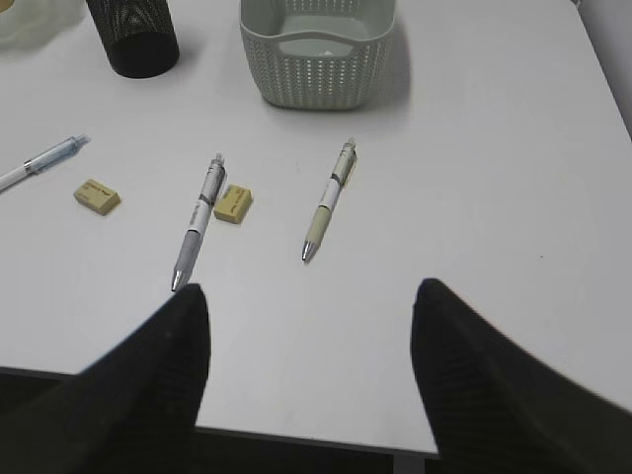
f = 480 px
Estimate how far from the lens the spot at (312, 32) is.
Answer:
41.8 cm
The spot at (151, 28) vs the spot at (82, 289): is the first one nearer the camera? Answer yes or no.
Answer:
no
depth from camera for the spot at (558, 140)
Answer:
47.6 cm
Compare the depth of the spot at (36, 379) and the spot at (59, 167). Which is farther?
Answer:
the spot at (59, 167)
